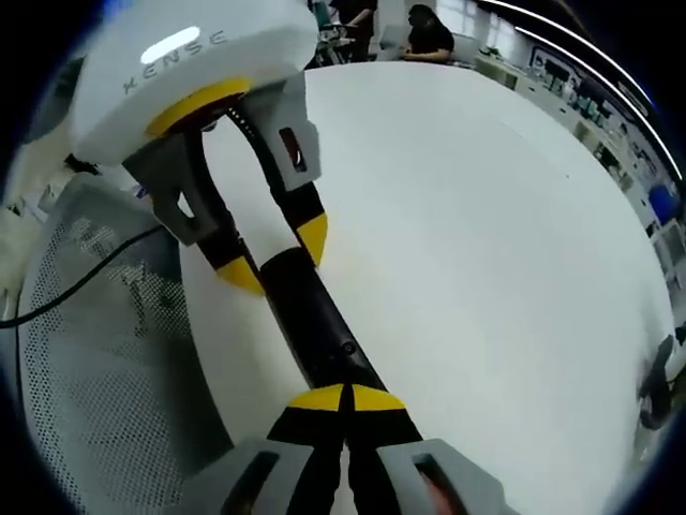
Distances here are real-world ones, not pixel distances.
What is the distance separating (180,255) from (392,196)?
0.220m

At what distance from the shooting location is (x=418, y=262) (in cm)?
17.2

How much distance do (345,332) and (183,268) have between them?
0.167 metres

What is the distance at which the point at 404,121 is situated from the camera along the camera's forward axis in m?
0.271

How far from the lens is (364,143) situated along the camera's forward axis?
24.3cm

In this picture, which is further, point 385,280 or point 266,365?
point 385,280

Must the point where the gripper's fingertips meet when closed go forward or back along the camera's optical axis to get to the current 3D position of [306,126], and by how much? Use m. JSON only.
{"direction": "back", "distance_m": 0.035}

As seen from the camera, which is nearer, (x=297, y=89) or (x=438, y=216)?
(x=297, y=89)

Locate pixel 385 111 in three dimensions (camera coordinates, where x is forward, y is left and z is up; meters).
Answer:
(0.288, -0.066, 0.268)

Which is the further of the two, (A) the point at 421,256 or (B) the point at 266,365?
(A) the point at 421,256

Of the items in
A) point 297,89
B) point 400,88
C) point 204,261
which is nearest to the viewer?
point 297,89

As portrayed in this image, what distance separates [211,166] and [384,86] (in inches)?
15.33

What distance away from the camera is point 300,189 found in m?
0.119

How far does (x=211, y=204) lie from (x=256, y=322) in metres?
0.092

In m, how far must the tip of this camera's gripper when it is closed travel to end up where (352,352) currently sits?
0.014

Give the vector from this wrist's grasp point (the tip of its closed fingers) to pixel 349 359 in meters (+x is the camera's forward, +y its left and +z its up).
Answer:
(0.007, 0.008, 0.004)

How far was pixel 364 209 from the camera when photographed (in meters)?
0.196

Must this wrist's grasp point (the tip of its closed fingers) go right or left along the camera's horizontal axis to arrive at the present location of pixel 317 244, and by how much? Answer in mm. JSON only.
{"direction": "left", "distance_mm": 29}

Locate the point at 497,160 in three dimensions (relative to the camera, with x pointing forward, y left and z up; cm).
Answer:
(23.4, -21.7, 16.6)

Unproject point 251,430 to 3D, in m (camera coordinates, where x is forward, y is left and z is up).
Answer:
(0.124, 0.066, -0.108)

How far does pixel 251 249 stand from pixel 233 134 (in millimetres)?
255

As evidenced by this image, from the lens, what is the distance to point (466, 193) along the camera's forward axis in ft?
0.666

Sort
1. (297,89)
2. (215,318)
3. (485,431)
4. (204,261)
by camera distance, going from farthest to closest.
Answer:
(204,261)
(215,318)
(485,431)
(297,89)

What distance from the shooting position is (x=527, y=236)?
17.9 centimetres

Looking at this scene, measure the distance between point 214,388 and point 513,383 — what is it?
9.04 inches

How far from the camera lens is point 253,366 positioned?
144 millimetres

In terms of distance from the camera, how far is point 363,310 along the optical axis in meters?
0.158
